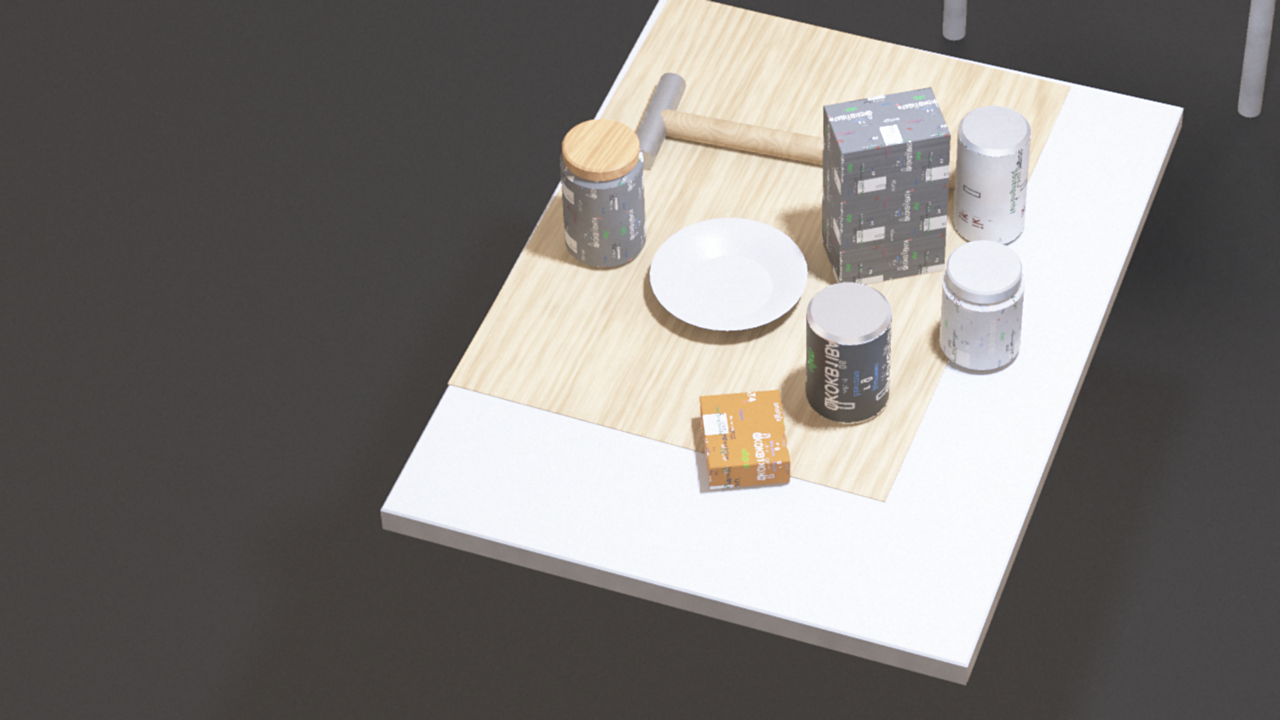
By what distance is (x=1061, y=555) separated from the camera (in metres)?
3.870

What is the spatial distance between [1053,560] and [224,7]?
4.424 feet

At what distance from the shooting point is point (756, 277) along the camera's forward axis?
3271 millimetres

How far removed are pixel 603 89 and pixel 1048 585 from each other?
0.935 meters

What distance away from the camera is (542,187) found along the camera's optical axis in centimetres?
428.4

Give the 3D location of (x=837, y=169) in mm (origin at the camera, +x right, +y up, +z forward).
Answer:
(175, 169, 3170)

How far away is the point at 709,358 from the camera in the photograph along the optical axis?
126.35 inches

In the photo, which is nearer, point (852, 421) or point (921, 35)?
point (852, 421)

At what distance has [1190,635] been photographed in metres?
3.790

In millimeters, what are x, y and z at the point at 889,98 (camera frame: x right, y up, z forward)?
(222, 233, 3185)

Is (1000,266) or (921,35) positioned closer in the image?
(1000,266)

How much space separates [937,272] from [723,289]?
0.197 metres

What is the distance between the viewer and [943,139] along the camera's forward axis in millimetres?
3153

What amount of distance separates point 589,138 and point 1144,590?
3.133ft

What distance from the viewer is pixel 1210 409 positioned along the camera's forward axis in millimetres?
4009

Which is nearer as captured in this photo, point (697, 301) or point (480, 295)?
point (697, 301)

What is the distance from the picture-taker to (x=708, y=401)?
313.5 centimetres
